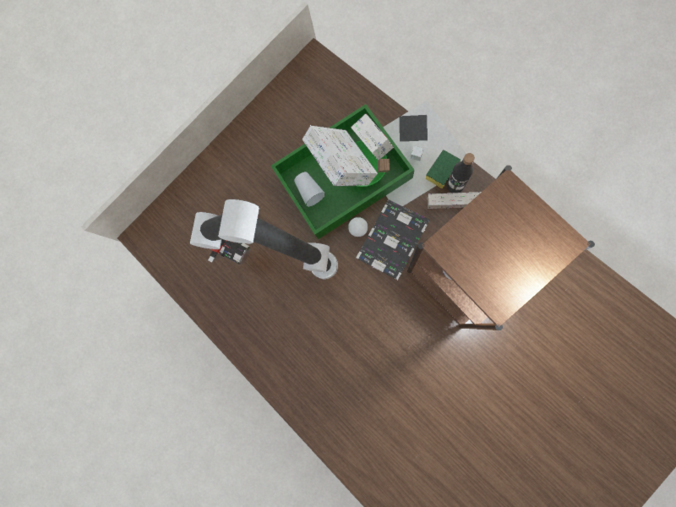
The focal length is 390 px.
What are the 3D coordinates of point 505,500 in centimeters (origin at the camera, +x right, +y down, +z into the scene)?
(50.4, 74.2, 117.1)

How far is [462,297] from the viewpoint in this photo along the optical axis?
1.072 m

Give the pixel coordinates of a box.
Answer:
(339, 156)

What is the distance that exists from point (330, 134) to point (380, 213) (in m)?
0.313

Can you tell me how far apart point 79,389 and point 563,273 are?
2292 millimetres

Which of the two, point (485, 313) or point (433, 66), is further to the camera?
point (433, 66)

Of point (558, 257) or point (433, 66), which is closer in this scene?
point (558, 257)

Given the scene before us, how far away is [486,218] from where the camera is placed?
89.4cm

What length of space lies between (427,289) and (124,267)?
1.663 m

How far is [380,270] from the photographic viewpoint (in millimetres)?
1338

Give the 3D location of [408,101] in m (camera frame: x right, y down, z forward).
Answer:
(0.377, -0.811, 2.087)

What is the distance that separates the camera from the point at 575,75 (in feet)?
6.572

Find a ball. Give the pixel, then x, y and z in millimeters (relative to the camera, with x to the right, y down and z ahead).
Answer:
(357, 226), at (67, -89, 1309)

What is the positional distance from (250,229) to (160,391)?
1.548m

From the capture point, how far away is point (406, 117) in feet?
4.677

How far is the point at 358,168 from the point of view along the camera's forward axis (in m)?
1.245

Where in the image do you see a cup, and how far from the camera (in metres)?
[308,189], 1.339 metres

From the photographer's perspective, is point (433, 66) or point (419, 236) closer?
point (419, 236)

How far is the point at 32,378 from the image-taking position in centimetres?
206.3

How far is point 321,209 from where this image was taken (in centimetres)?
140.0
